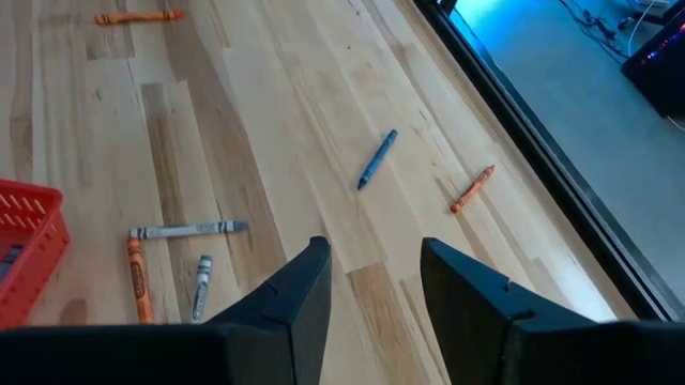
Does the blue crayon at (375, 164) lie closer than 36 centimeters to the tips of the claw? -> yes
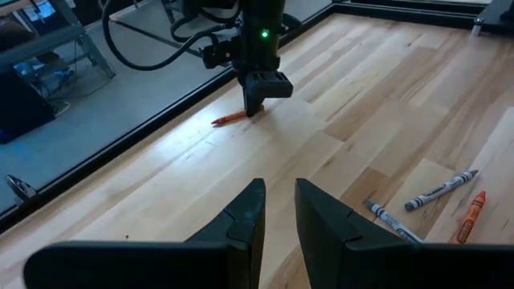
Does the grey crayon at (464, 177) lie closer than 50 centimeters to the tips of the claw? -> yes
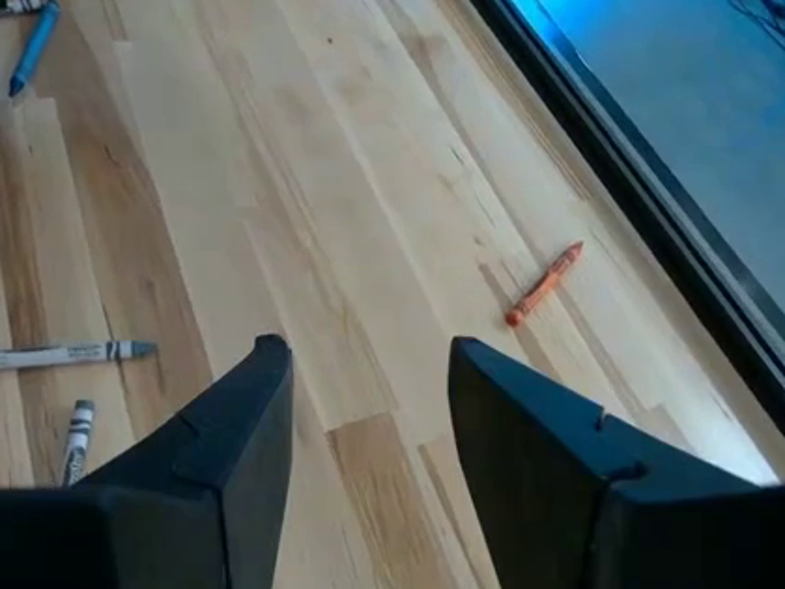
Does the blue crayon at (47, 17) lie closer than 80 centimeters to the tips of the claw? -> yes
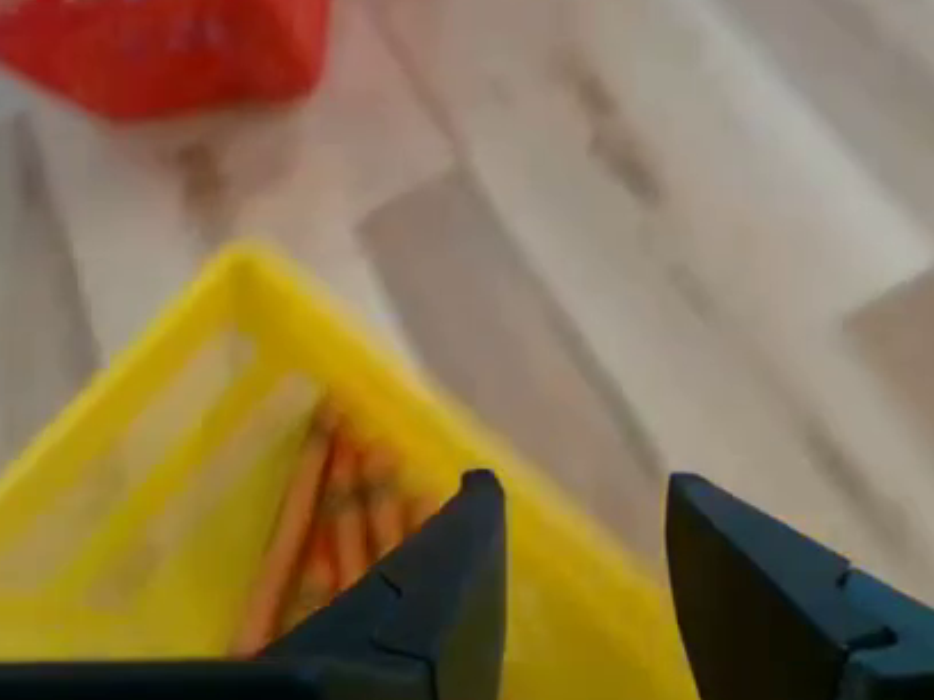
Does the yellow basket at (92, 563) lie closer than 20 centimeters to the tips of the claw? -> yes
